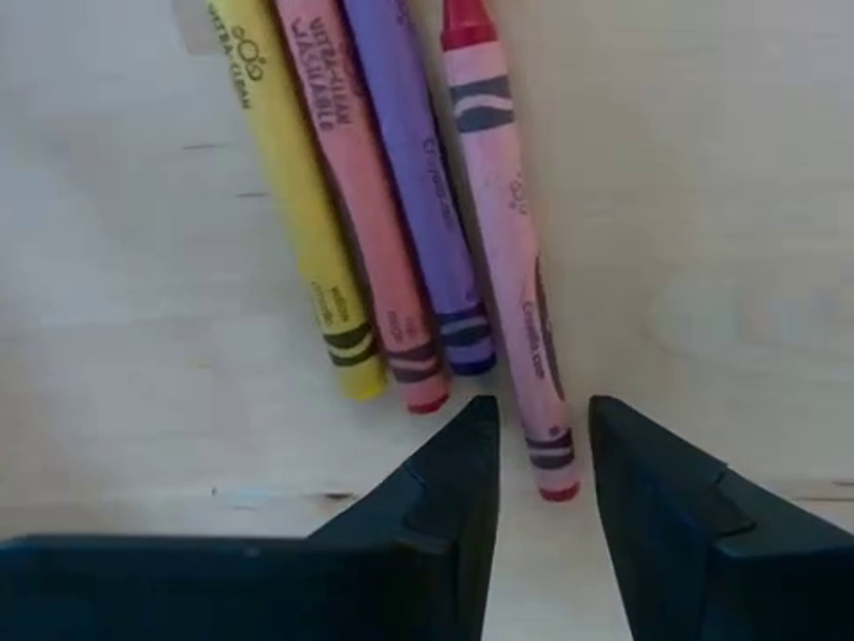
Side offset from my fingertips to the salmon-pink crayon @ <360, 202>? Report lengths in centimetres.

The TCP must translate sideways to align with the salmon-pink crayon @ <360, 202>, by 3.3 cm to the left.

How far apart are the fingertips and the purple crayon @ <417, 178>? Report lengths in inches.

Right now, the purple crayon @ <417, 178> is 2.0 in from the gripper tips.

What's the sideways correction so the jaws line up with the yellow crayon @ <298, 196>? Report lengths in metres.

The side-to-side move that centers the gripper on the yellow crayon @ <298, 196> is 0.042 m to the left.

